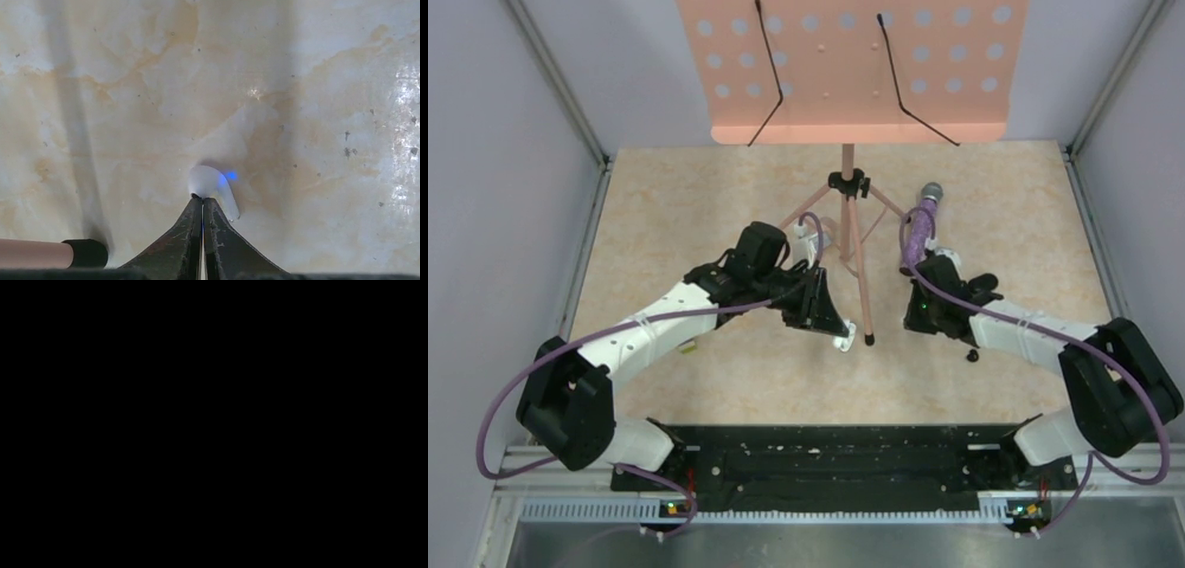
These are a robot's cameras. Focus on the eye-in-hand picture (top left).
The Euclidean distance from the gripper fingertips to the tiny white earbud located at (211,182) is 0.015 m.
